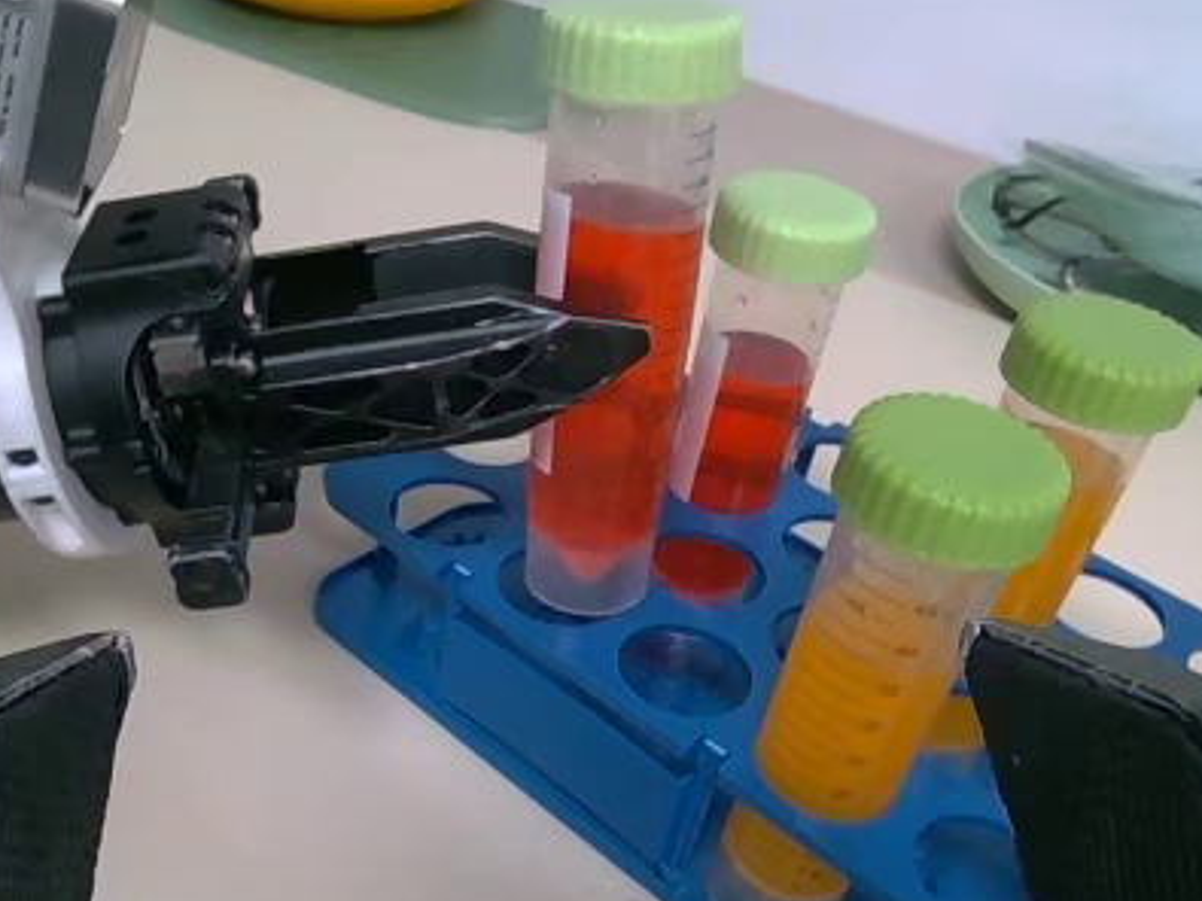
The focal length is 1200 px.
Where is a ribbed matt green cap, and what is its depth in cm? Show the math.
Location: (637, 50)
Edges: (546, 51), (740, 51)
Apparent size = 740 − 546 = 194 px
Real size ≈ 3.1 cm
Depth = focal length × real size ÷ apparent size = 1200 × 3.1 ÷ 194 = 19.2 cm
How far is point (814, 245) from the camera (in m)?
0.242
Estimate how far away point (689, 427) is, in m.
0.282
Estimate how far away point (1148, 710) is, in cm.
7.7
